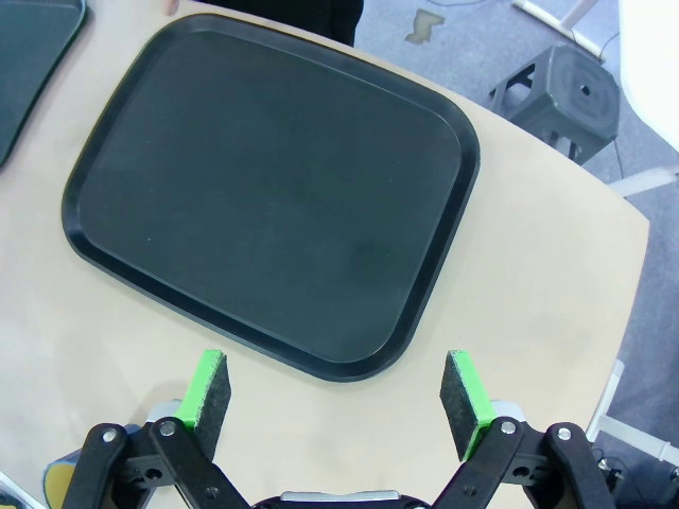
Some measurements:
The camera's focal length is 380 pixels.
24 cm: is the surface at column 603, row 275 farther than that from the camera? yes
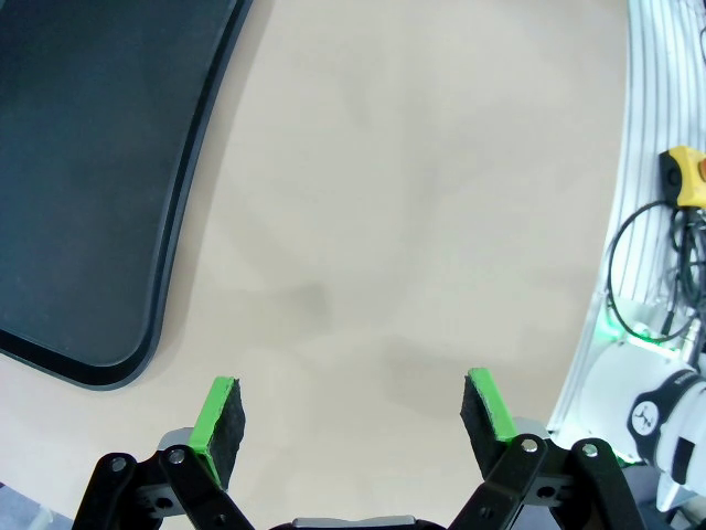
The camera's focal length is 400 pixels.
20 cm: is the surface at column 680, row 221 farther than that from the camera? yes
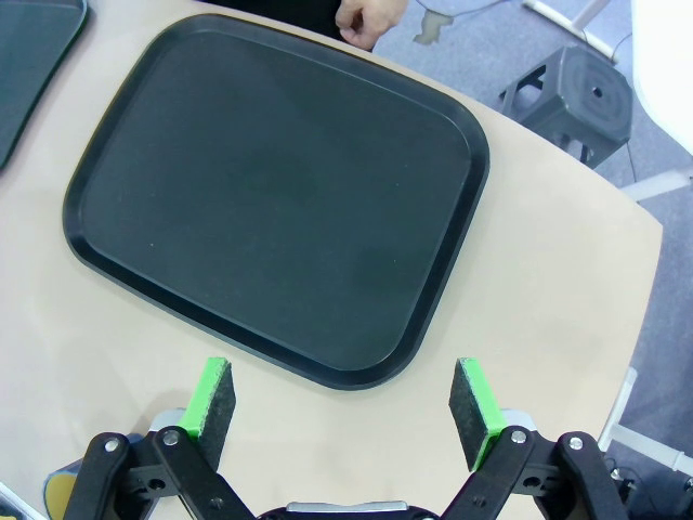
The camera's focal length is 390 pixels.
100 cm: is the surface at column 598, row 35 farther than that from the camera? yes
